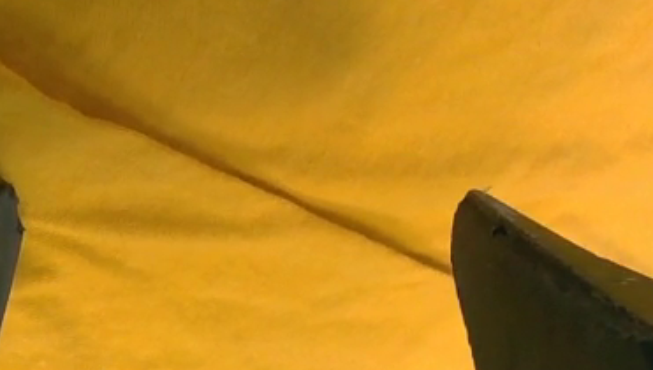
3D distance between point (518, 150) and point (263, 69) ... 9.3 centimetres
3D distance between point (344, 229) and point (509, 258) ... 8.1 centimetres
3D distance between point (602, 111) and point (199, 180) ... 12.5 centimetres
